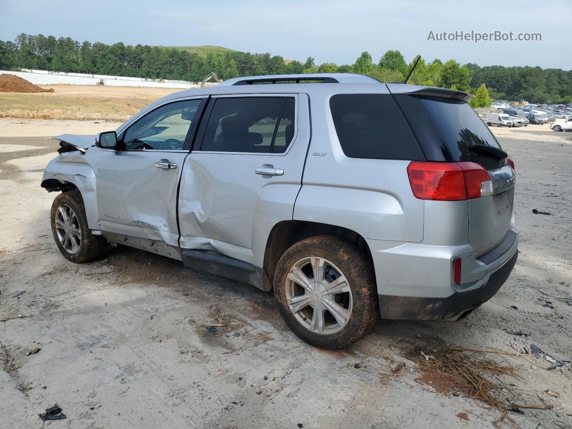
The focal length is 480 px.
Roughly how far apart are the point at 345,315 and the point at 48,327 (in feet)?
7.84

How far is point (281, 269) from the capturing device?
3.54 metres

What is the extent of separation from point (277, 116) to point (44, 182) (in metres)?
3.32

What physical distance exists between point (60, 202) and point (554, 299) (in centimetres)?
519

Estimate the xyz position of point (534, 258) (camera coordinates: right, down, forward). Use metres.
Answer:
(2.96, 0.52, 5.69)

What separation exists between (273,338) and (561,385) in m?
1.97

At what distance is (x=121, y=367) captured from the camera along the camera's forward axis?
3254 mm

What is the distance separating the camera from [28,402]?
2.87m

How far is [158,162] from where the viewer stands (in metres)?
4.24

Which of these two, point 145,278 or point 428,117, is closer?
point 428,117

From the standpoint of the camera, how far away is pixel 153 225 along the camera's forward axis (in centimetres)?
439

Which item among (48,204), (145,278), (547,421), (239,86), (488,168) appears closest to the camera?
(547,421)

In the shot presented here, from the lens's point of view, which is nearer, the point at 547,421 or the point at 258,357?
the point at 547,421

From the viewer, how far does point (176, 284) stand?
4.76 metres

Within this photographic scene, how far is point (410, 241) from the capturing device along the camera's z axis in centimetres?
292

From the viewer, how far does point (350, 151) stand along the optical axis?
3.21 metres

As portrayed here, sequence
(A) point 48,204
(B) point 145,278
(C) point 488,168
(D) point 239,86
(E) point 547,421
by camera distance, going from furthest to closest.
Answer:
(A) point 48,204, (B) point 145,278, (D) point 239,86, (C) point 488,168, (E) point 547,421

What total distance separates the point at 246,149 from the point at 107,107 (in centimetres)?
3820

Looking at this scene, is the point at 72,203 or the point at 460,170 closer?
the point at 460,170

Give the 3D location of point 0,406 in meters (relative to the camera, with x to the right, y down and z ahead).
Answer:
(-1.69, 1.14, 2.83)

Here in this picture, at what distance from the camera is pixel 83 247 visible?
513cm

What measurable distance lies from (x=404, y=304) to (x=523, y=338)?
134cm

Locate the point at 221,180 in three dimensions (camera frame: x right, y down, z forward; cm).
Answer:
(-51, -27, 382)
